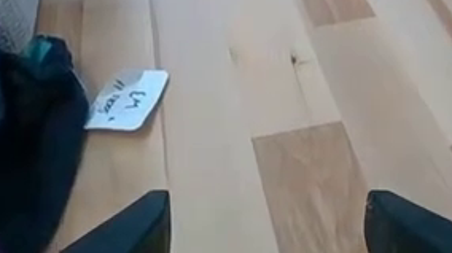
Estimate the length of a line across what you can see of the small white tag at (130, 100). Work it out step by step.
Real size ~ 3.7 cm
Endpoints: (94, 100), (159, 100)
Apparent size = 159 - 94 = 65 px
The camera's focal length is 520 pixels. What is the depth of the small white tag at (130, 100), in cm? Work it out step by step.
Distance = focal length * real size / apparent size = 520 * 3.7 / 65 = 29.6 cm
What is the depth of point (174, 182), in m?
0.24
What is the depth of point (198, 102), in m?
0.28
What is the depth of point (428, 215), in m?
0.09
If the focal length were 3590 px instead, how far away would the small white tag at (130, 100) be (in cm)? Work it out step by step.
Distance = focal length * real size / apparent size = 3590 * 3.7 / 65 = 204.4 cm
